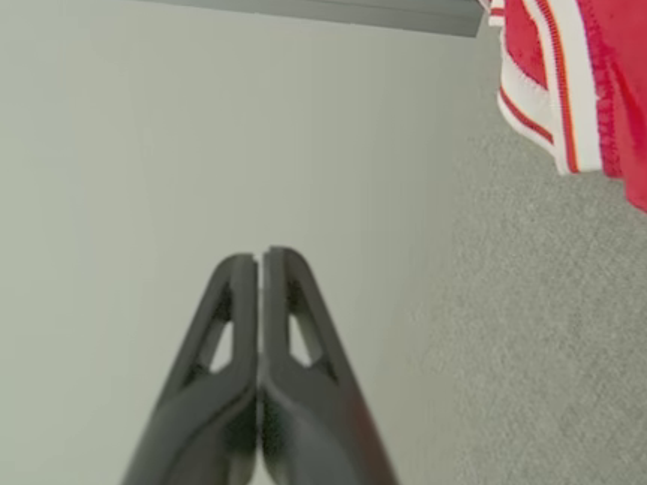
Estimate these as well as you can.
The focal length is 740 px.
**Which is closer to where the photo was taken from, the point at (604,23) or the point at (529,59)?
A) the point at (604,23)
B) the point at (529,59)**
A)

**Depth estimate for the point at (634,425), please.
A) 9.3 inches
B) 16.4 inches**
A)

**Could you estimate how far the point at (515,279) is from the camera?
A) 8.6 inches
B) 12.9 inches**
B)

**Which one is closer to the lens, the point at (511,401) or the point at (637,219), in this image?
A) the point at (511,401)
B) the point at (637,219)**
B)

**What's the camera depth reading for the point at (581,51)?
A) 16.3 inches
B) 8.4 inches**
B)

